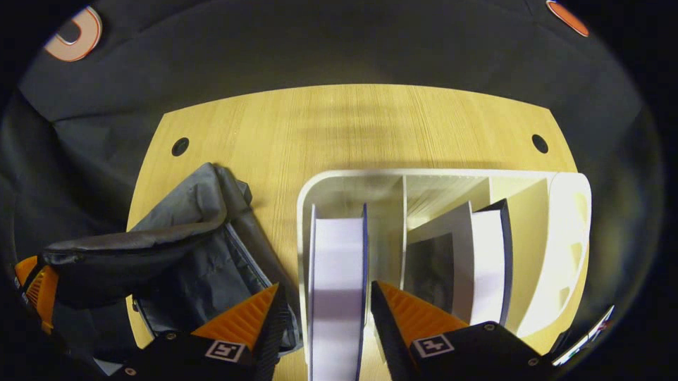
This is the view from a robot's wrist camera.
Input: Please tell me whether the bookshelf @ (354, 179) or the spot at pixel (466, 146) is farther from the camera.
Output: The spot at pixel (466, 146)
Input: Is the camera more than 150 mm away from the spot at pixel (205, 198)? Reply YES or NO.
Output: YES
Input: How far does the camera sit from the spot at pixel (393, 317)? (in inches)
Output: Roughly 3.8 in
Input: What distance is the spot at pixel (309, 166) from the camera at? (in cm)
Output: Roughly 40.1 cm
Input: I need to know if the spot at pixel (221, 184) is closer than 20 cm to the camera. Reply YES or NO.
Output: NO
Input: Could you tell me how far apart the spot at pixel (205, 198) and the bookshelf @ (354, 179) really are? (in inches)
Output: Roughly 11.7 in
